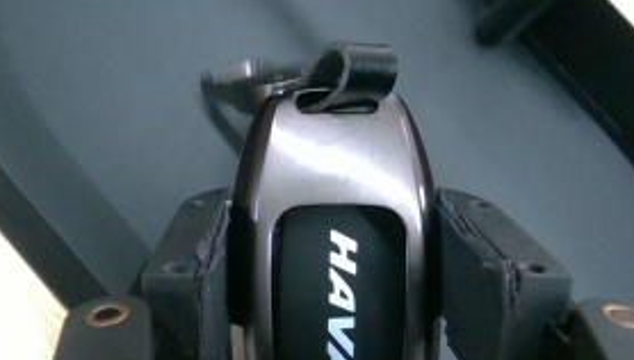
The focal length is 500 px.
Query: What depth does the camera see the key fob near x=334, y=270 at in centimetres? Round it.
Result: roughly 8 centimetres
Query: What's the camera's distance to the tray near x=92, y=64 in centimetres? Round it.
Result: roughly 15 centimetres
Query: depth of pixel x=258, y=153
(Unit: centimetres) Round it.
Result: roughly 8 centimetres
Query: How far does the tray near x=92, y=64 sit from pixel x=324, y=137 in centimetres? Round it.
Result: roughly 10 centimetres
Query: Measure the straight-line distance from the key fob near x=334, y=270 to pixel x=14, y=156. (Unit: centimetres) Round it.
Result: roughly 11 centimetres
